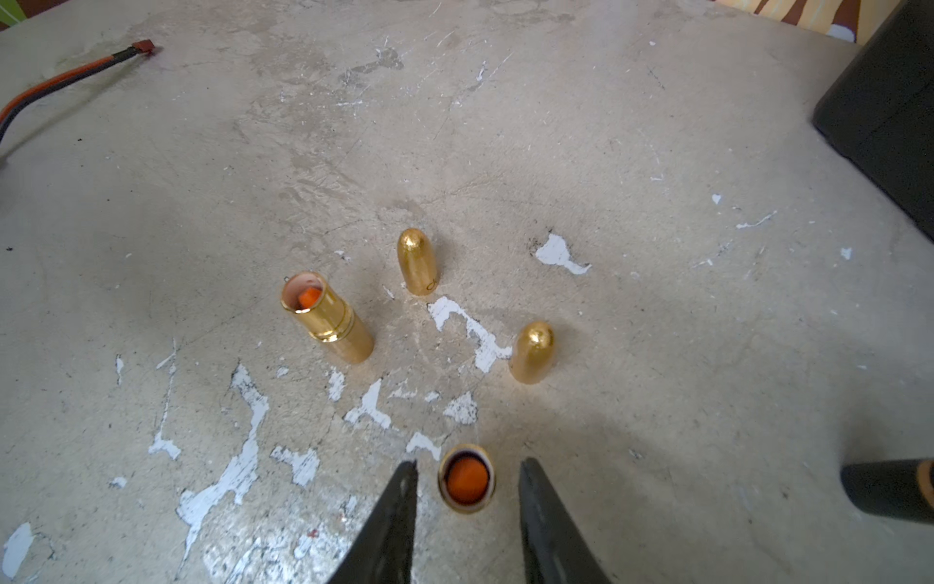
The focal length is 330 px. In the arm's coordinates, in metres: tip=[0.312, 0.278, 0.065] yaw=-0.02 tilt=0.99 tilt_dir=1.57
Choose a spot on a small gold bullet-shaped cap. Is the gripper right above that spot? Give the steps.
Small gold bullet-shaped cap: pixel (413, 248)
Where the gripper would land: (466, 478)
Gap right in the image ≈ -0.026 m
Gap up in the image ≈ 0.089 m
Image right, in the arm's axes = (cos(yaw), sin(yaw)) = (cos(-0.02), sin(-0.02)) = (1.000, -0.020)
Image up, in the arm's axes = (-sin(yaw), cos(yaw)) = (0.020, 1.000)
Move = gap right * image right + gap up * image up = -0.026 * (1.000, -0.020) + 0.089 * (0.020, 1.000) = (-0.024, 0.090) m
Goal = tip + move = (0.312, 0.278) + (-0.024, 0.090) = (0.288, 0.368) m
Length of the move = sqrt((-0.024)^2 + 0.090^2) = 0.093 m
Lined up (within 0.02 m)? 0.093 >= 0.02, so no
